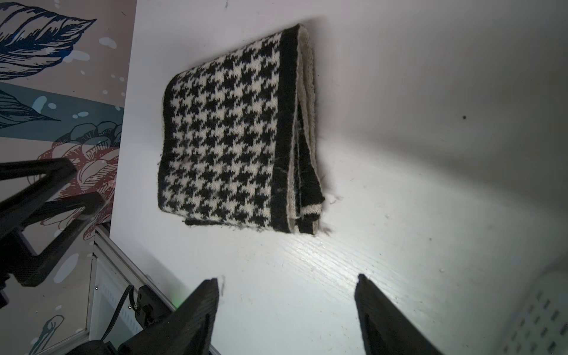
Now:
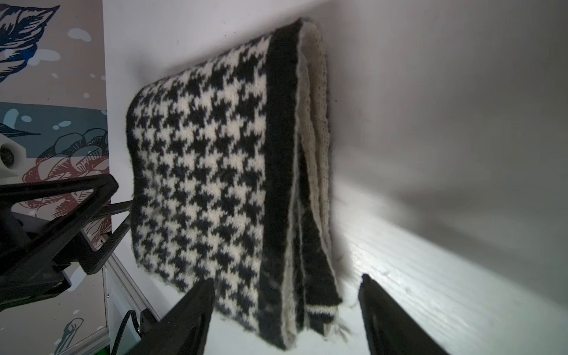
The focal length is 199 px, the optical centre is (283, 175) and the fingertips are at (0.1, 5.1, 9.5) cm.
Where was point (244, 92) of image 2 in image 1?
[265, 62]
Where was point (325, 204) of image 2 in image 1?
[313, 138]
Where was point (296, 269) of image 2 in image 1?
[295, 167]
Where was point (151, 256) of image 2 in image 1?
[178, 195]
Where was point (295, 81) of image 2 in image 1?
[296, 54]
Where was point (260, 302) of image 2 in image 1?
[272, 191]
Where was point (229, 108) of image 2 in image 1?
[254, 73]
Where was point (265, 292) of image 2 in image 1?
[276, 181]
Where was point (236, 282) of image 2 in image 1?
[253, 188]
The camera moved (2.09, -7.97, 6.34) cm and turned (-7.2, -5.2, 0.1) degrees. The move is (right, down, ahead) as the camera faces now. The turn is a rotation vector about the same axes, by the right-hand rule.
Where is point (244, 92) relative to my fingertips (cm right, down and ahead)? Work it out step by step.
Same point in image 1: (265, 62)
Lens distortion: small, but non-square pixels can throw off triangulation
Depth by eye ≈ 11.3 cm
Right of the camera ≈ -2.2 cm
Down from the camera ≈ -4.4 cm
Offset = (right, down, depth) - fingertips = (-2.2, -4.4, 11.3) - (0.1, 5.1, 9.5) = (-2.3, -9.5, 1.8) cm
Between the fingers? no
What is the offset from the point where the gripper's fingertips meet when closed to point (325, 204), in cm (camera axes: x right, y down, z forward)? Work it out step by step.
Same point in image 1: (313, 138)
Lens distortion: small
Corrected for the turn = (313, 138) rotated by (7.2, 5.2, -0.1) degrees = (333, 110)
Shift in y = 110 - 204 = -94 px
Pixels from centre = 110 - 175 = -65 px
Depth = (focal length * move down - pixels from centre * move ahead) / shift = (199 * (-7.97) - (-65) * 6.34) / (-94) = (-1586.03 - (-412.1)) / (-94) = -1173.93 / (-94) = 12.5 cm
Right of the camera = (x - centre x) * depth / focal length = (325 - 283) * 12.5 / 199 = 2.6 cm
Down from the camera = (y - centre y) * depth / focal length = (204 - 175) * 12.5 / 199 = 1.8 cm
Offset = (right, down, depth) - fingertips = (2.6, 1.8, 12.5) - (0.1, 5.1, 9.5) = (2.5, -3.3, 3.0) cm
Between the fingers? no
